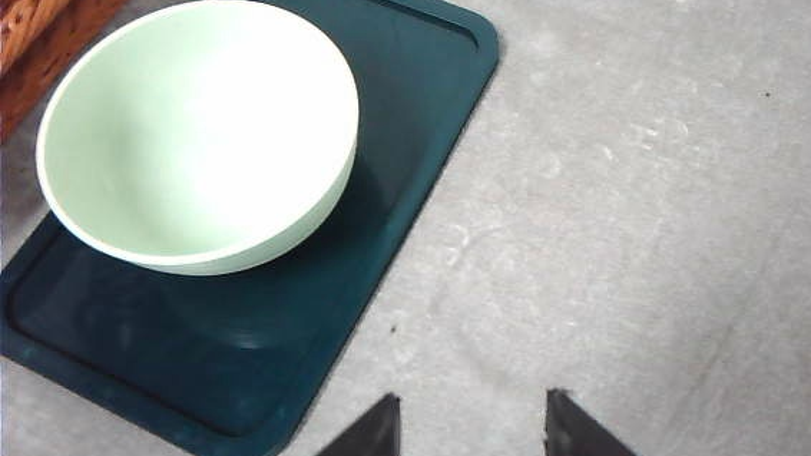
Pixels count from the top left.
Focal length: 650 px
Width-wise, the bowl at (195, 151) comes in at 13 centimeters.
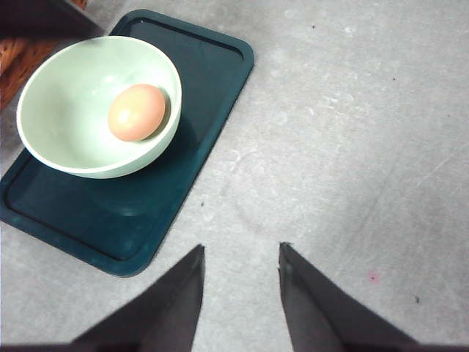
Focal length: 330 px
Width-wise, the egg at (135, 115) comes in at 6 centimeters.
